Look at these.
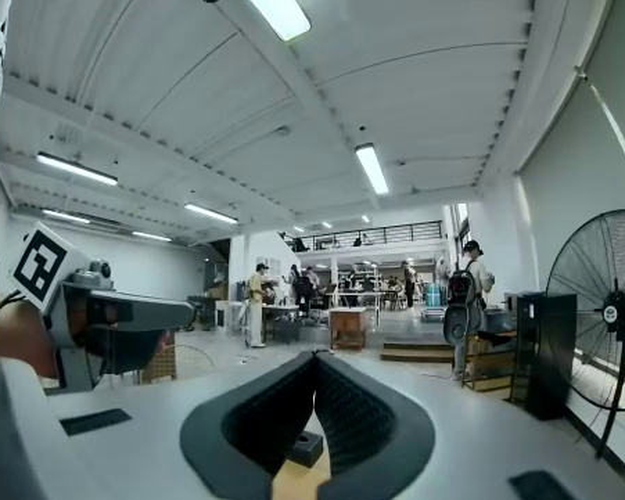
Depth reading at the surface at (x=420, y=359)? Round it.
Maybe 10 feet.
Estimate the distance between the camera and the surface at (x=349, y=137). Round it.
Around 8 feet.
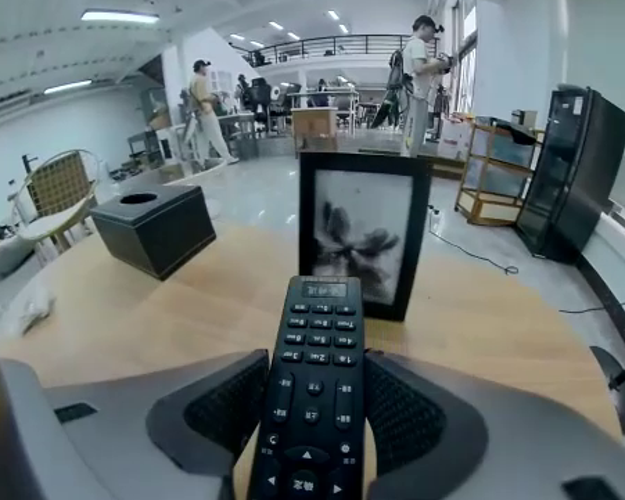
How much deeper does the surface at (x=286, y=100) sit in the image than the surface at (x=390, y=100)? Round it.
5 feet, approximately.
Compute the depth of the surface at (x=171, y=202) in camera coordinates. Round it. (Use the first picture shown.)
13 feet.
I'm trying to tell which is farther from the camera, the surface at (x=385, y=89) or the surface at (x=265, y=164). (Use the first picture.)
The more distant is the surface at (x=265, y=164).
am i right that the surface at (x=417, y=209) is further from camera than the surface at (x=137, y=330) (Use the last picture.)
no
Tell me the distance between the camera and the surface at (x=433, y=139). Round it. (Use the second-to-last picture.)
7 feet or so.
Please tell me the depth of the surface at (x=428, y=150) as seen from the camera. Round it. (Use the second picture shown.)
It's about 10 feet away.
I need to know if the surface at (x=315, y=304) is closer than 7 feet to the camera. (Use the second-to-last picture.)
no
